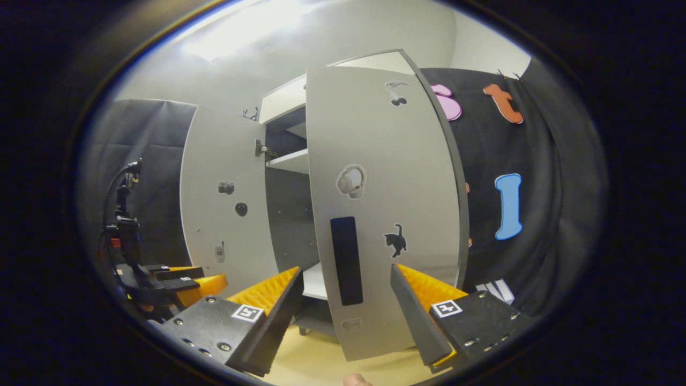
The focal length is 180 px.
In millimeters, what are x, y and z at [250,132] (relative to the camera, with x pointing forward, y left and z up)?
(399, 261, 205)

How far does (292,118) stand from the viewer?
46.4 cm

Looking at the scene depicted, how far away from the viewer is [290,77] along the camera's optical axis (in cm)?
74.7

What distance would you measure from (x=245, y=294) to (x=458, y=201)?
33.6 centimetres

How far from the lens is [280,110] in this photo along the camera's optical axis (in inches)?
16.73

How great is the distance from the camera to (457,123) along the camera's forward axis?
53.5 centimetres

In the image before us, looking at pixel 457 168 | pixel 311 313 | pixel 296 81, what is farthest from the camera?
pixel 311 313

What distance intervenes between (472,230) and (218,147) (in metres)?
0.916

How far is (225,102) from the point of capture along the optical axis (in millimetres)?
656

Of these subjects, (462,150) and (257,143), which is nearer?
(257,143)

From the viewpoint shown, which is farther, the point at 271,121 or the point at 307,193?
the point at 307,193

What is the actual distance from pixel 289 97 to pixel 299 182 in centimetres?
34.8

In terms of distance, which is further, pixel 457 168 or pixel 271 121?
pixel 271 121

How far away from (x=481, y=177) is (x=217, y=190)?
859mm

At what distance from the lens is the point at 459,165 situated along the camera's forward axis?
0.891ft

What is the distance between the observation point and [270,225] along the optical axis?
1.523 ft

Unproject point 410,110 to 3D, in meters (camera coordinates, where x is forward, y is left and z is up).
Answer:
(0.258, -0.122, 0.178)

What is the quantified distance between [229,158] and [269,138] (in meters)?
0.173

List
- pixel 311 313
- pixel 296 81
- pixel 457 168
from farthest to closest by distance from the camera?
1. pixel 311 313
2. pixel 296 81
3. pixel 457 168

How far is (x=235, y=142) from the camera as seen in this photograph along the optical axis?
355mm

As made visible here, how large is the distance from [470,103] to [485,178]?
37.7 centimetres

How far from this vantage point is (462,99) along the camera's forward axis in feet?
1.654

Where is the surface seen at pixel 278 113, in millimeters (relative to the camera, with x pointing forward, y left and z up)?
(426, 191, 278)
